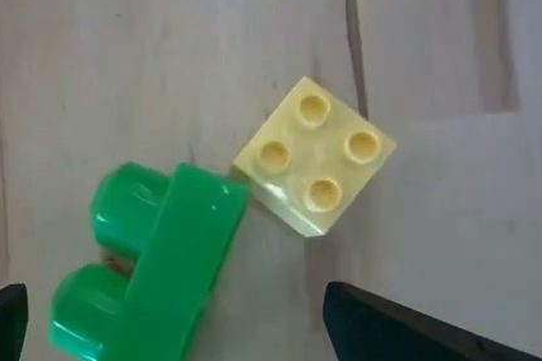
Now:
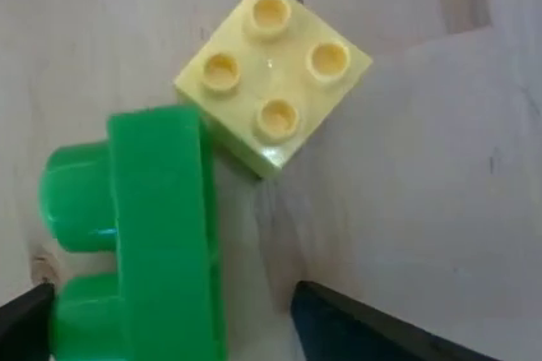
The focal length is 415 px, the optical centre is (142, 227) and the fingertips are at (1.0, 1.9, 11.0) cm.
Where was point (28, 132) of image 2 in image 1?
[112, 148]
